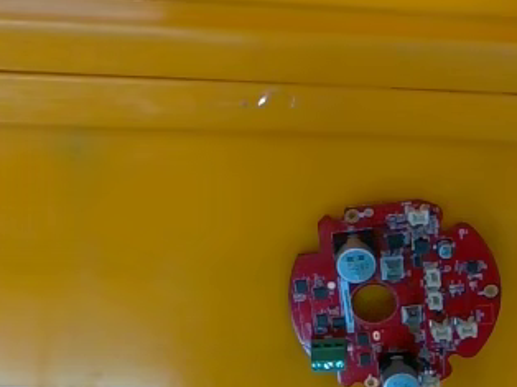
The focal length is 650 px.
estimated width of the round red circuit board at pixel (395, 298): 0.087 m
